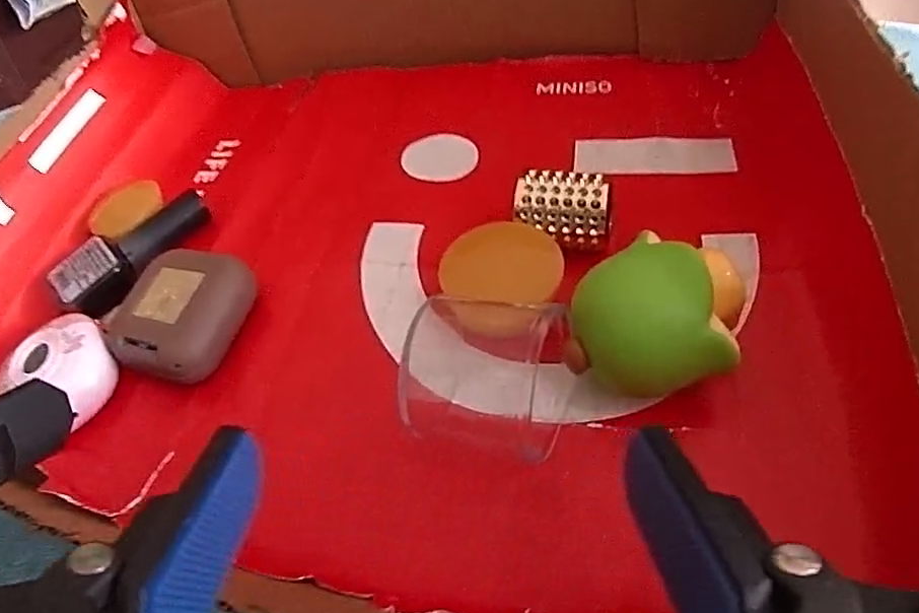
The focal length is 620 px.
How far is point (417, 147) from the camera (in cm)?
26.4
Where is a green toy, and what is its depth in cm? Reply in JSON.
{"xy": [651, 315], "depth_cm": 14.4}
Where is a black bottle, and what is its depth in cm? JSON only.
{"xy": [124, 254], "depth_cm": 23.1}
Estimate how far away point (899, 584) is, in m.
0.10
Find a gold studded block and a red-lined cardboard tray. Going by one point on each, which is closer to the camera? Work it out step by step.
Gold studded block: at (562, 207), depth ≈ 19.2 cm
Red-lined cardboard tray: at (763, 462), depth ≈ 14.1 cm
Compare the depths: 14.1 < 19.2
Closer to the camera: red-lined cardboard tray
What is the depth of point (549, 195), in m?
0.20
